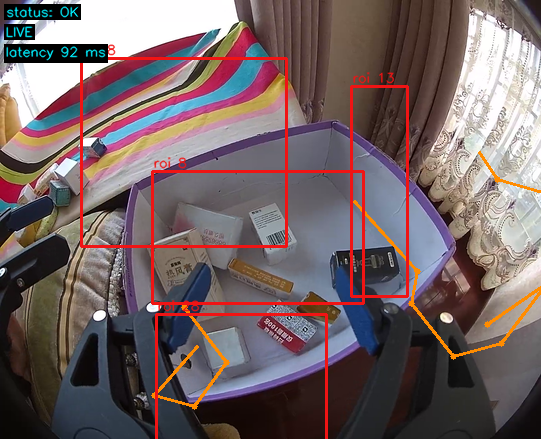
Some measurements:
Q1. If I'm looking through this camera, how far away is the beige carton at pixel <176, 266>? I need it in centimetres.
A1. 19.7 cm

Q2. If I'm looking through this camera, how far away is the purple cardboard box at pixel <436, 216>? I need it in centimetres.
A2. 18.0 cm

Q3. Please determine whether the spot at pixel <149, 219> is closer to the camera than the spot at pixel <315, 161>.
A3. Yes

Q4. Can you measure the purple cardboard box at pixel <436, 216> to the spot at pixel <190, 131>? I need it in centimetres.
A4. 35.3 cm

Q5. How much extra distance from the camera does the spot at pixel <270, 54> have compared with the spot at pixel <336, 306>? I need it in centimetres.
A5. 16.4 cm

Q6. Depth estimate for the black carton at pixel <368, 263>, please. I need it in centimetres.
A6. 22.7 cm

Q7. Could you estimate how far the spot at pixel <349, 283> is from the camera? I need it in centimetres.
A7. 9.3 cm

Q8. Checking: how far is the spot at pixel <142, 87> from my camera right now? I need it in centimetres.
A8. 49.5 cm

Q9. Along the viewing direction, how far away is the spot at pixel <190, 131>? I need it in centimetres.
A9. 28.8 cm

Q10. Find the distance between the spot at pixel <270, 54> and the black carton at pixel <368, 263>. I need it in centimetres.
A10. 49.1 cm

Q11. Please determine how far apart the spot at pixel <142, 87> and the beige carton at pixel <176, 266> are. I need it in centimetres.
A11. 64.3 cm

